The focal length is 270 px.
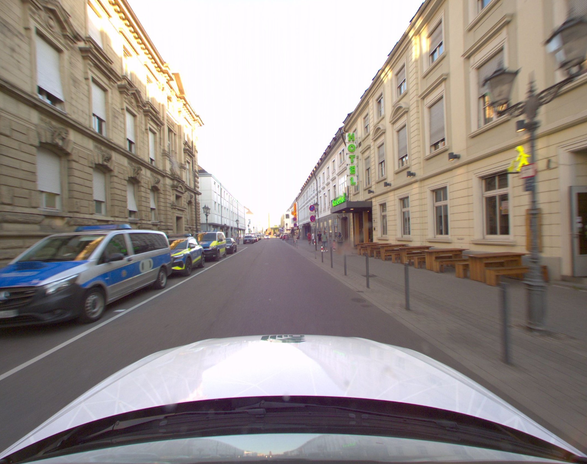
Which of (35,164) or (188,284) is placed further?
(35,164)

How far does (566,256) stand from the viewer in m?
7.24

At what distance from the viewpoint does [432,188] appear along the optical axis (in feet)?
42.1

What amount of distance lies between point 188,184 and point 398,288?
30.9 metres

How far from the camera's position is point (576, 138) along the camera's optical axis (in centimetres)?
695

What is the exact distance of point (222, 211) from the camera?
172 ft

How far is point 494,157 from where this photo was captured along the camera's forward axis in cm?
929

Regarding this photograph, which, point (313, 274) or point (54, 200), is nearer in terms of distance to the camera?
point (313, 274)

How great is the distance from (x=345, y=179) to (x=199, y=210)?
774 inches

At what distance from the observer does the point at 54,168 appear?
12.2 meters

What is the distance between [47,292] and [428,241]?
14.0 m

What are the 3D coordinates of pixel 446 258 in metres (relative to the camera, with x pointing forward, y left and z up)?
(11.15, -6.17, -1.06)

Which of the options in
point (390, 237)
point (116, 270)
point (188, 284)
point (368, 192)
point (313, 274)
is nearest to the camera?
point (116, 270)

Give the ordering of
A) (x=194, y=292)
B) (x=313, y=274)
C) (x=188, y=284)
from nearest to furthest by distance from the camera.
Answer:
(x=194, y=292), (x=188, y=284), (x=313, y=274)

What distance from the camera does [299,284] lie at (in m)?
8.30

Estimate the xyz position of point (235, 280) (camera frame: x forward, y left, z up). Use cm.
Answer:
(907, 203, -165)

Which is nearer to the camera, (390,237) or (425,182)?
(425,182)

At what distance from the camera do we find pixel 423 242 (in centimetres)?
1364

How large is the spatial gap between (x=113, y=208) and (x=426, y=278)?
57.4 ft

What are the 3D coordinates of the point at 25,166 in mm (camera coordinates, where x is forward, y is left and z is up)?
(10196, 10850, 2619)

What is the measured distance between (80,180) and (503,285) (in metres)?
17.2

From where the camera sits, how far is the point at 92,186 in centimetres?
1447

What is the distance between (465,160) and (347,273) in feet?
20.2
